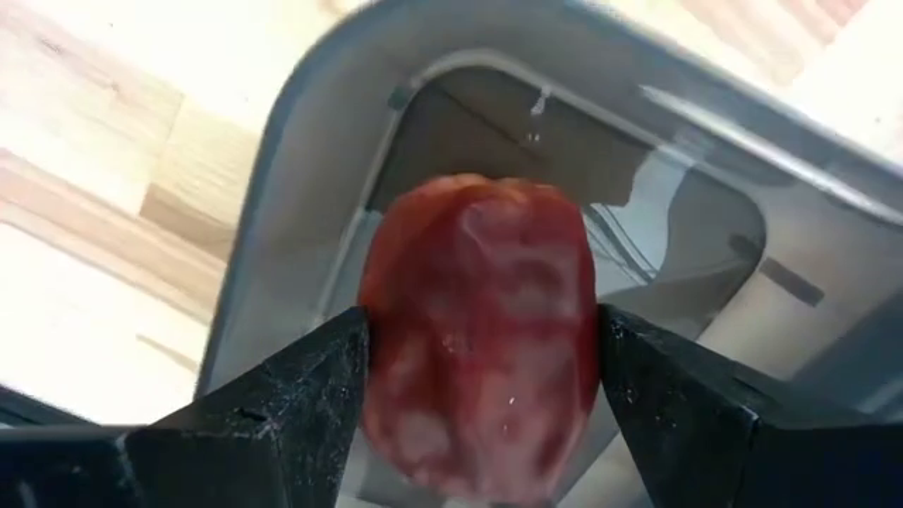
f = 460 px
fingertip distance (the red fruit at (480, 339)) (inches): 0.6
